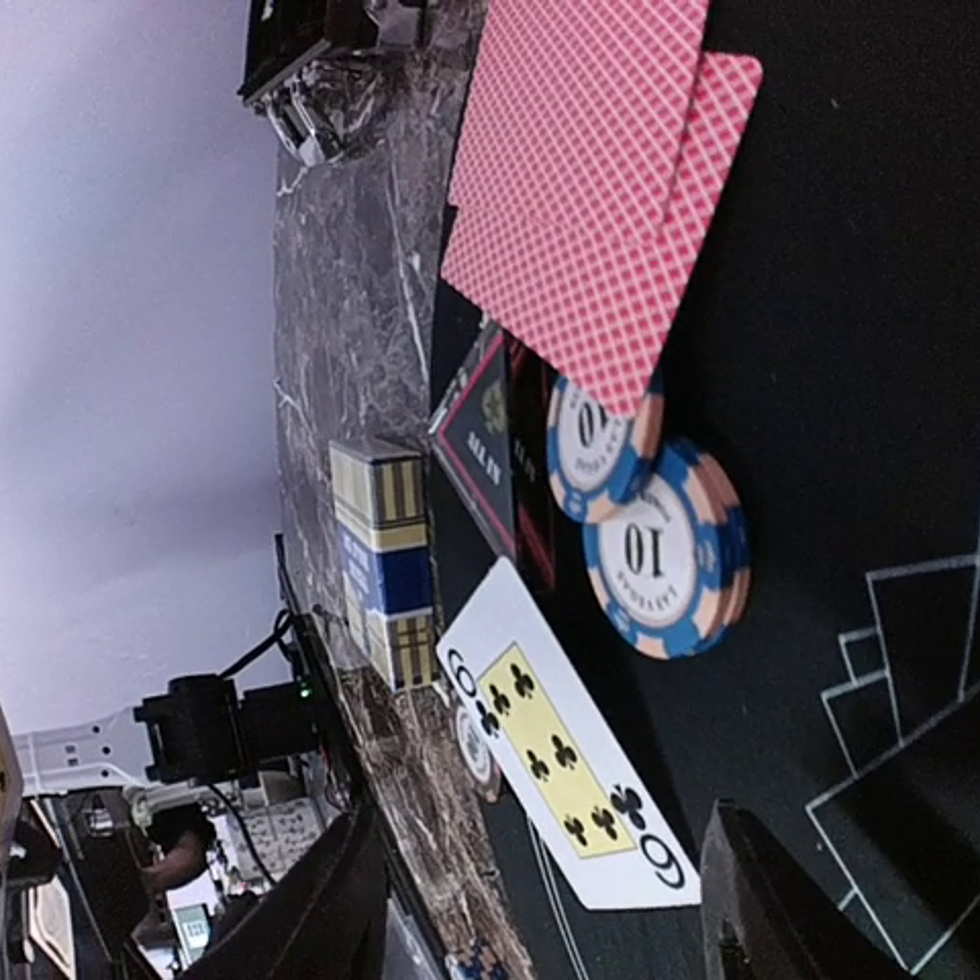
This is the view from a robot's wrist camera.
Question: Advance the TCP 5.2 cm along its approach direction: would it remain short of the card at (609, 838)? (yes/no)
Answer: no

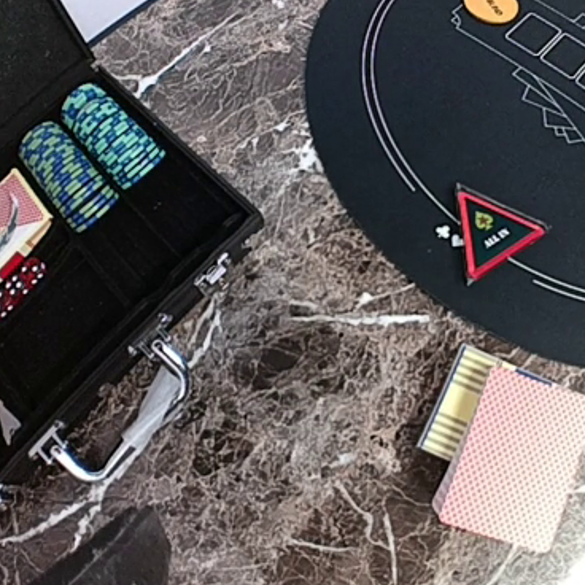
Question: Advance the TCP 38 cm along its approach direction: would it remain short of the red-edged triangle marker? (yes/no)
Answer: no

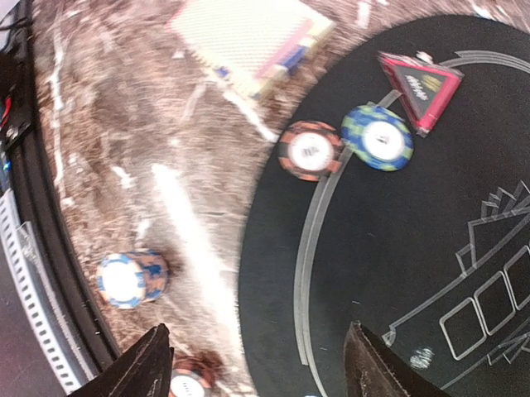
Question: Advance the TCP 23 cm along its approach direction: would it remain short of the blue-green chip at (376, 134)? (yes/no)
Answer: no

